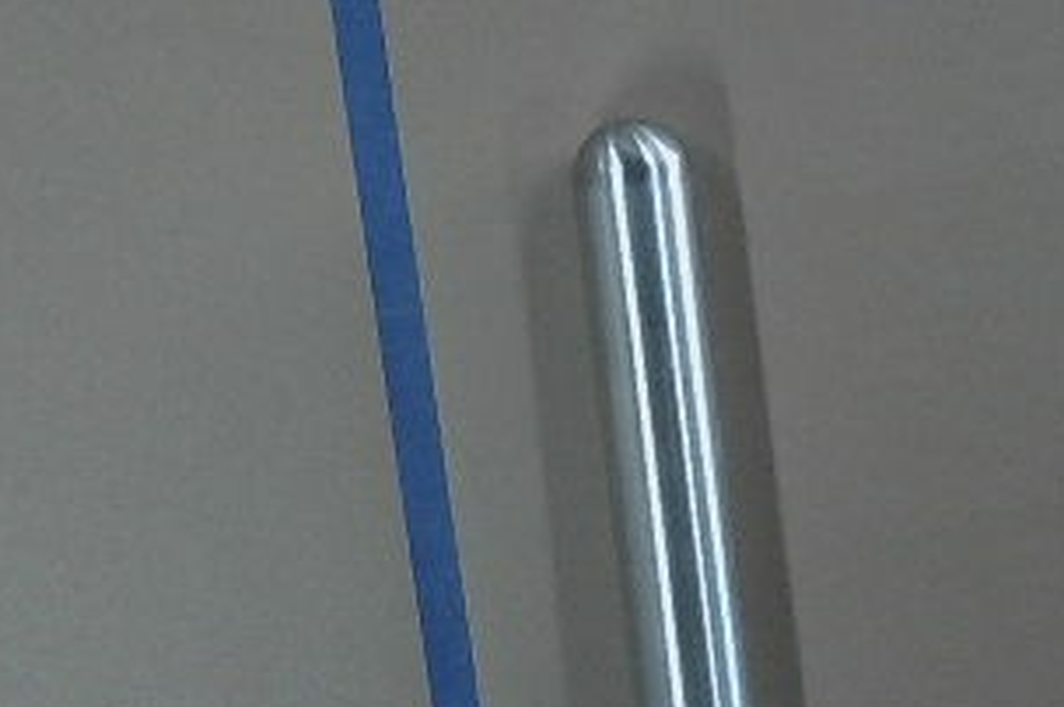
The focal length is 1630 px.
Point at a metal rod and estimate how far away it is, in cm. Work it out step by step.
Pixel: (638, 197)
Edge pixels: (625, 545), (726, 533)
Size in pixels = √((726 − 625)² + (545 − 533)²) = 102 px
True size ≈ 2.1 cm
Distance from the camera = focal length × true size ÷ size in pixels = 1630 × 2.1 ÷ 102 = 33.6 cm
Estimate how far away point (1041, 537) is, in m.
0.353
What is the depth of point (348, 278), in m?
0.335
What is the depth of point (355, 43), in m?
0.333
